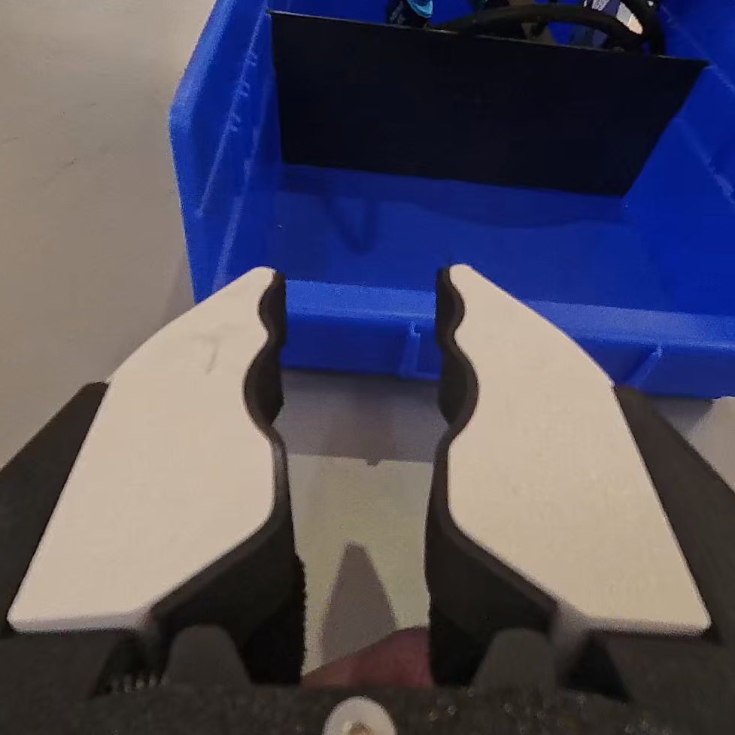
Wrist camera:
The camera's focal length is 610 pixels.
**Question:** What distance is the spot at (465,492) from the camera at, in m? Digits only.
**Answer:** 0.077

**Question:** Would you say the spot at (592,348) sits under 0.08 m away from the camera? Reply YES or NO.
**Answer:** NO

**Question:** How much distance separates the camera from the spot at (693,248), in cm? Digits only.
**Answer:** 25.8

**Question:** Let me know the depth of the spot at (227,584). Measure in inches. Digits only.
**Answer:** 2.7

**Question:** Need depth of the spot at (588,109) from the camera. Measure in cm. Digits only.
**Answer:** 26.9

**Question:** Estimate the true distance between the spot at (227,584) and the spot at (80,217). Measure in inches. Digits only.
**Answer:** 9.6

